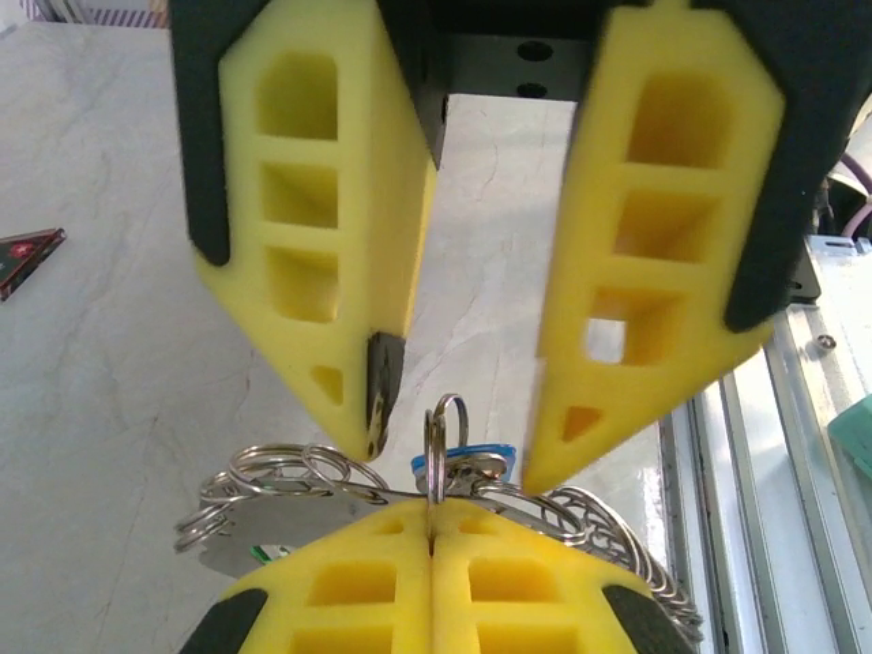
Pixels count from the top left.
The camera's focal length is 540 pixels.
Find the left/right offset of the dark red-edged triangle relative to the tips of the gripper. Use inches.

left 11.4

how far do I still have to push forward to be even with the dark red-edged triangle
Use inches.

11.8

